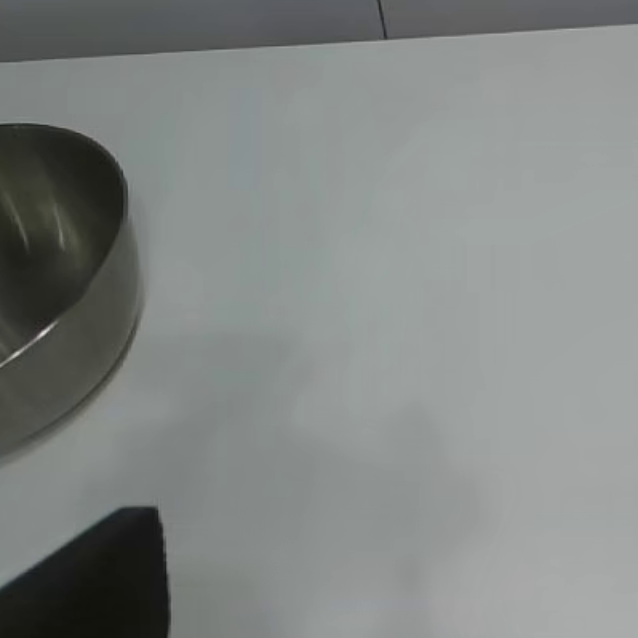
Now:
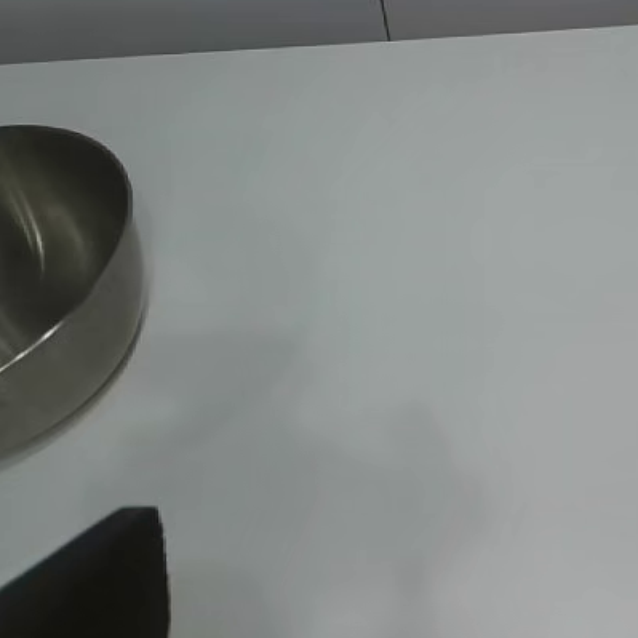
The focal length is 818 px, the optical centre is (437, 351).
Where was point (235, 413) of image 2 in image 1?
[232, 412]
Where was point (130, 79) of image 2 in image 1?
[126, 78]
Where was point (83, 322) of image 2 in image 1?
[79, 320]
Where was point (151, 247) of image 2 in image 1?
[147, 246]
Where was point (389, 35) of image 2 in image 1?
[386, 34]
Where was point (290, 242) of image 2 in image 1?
[286, 241]
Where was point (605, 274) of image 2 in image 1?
[602, 273]
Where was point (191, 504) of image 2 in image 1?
[187, 503]
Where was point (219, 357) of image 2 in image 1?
[216, 356]
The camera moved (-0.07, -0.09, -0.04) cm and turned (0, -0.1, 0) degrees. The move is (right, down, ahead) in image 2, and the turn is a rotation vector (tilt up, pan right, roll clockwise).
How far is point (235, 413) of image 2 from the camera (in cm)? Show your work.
In image 1: (232, 412)
Lens distortion: small
Corrected for the turn = (232, 412) rotated by (0, 0.1, 0) degrees = (234, 412)
Disparity in x = 234 - 235 = -1 px, too small to triangulate
Depth by eye ~ 43.0 cm
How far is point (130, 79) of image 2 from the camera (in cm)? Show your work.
In image 1: (126, 78)
Lens distortion: small
Corrected for the turn = (126, 78) rotated by (0, 0.1, 0) degrees = (128, 78)
Disparity in x = 128 - 130 = -2 px, too small to triangulate
Depth by eye ~ 65.9 cm
